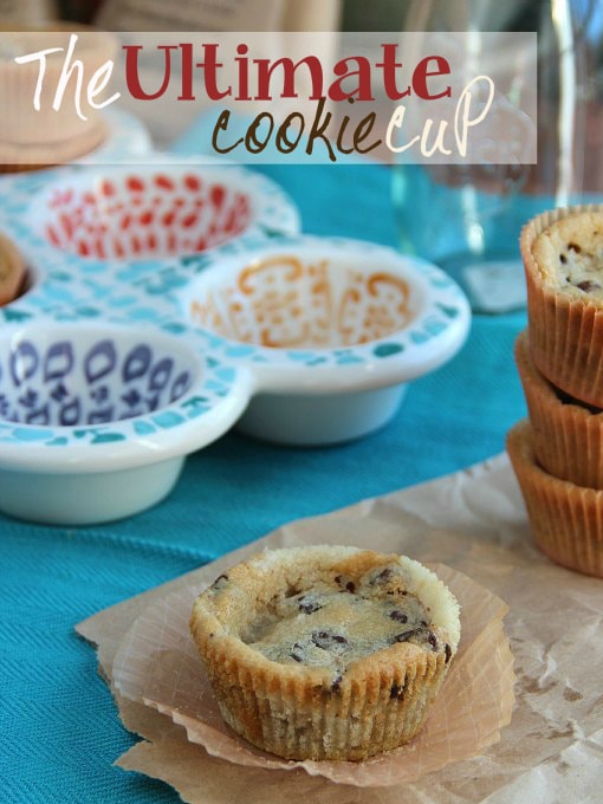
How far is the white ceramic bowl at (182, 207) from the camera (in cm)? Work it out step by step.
Edges: (33, 216), (296, 211)
Actual size ≈ 11.6 cm
Size in pixels = √((296 - 33)² + (216 - 211)²) = 263 px
Focal length ≈ 2550 px
Depth = focal length · actual size / size in pixels = 2550 · 11.6 / 263 = 112.5 cm
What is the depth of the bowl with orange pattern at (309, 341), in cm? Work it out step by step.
Edges: (186, 317), (471, 317)
Actual size ≈ 11.6 cm
Size in pixels = 471 - 186 = 285 px
Depth = focal length · actual size / size in pixels = 2550 · 11.6 / 285 = 103.8 cm
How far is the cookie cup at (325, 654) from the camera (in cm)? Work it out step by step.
Edges: (190, 632), (461, 632)
Actual size ≈ 9.1 cm
Size in pixels = 461 - 190 = 271 px
Depth = focal length · actual size / size in pixels = 2550 · 9.1 / 271 = 85.6 cm
